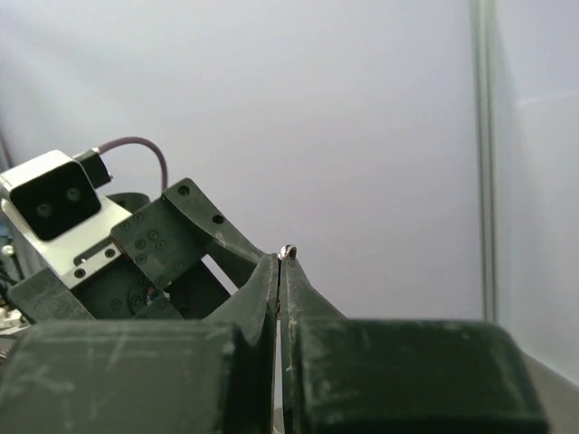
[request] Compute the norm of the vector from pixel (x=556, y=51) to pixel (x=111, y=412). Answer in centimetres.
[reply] 87.6 centimetres.
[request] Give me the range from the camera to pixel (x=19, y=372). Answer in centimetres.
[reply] 3.2 centimetres.
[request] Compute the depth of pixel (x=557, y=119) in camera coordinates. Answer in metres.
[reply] 0.676 metres.
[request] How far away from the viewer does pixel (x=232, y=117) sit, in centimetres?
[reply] 70.9 centimetres.
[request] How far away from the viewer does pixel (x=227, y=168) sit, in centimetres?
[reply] 72.9 centimetres.
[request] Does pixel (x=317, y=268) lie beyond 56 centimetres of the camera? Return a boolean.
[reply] True
